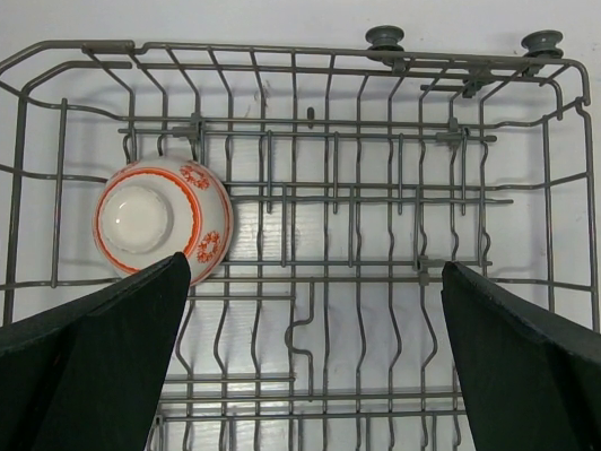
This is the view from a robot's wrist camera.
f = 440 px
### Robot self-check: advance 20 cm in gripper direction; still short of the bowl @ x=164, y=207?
Nope.

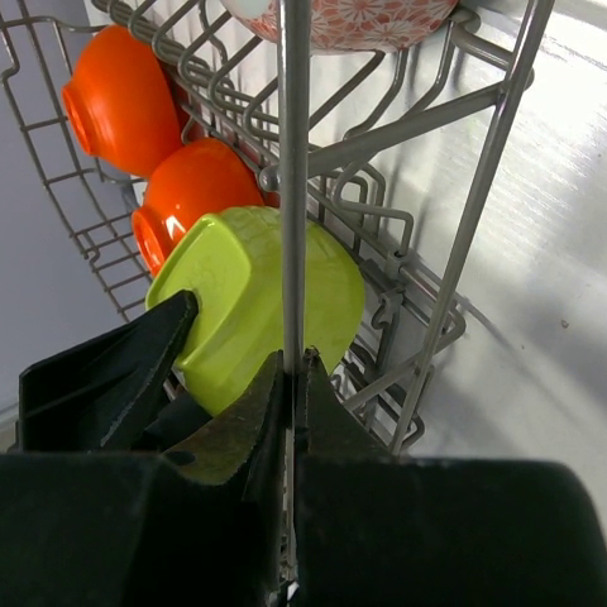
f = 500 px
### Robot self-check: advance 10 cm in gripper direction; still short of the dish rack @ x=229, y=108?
Yep.

